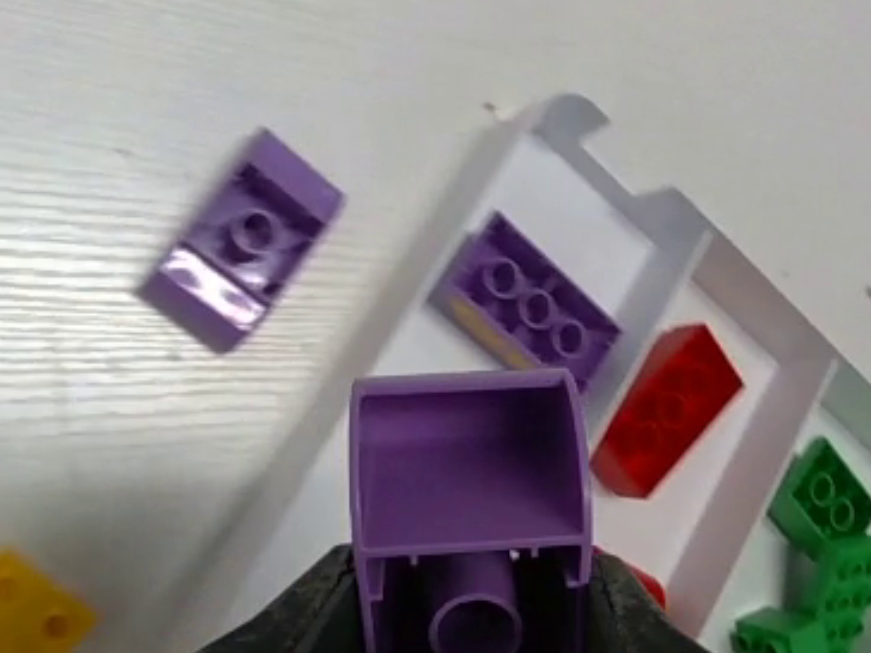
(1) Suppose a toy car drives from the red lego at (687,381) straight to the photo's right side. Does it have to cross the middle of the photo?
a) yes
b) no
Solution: b
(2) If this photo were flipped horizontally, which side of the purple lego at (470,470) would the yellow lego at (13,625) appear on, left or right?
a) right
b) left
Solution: a
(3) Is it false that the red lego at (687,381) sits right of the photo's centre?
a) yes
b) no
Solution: b
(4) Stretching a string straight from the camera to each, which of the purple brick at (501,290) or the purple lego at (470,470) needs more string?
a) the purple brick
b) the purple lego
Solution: a
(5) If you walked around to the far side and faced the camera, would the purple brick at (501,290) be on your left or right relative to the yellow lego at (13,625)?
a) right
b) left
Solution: b
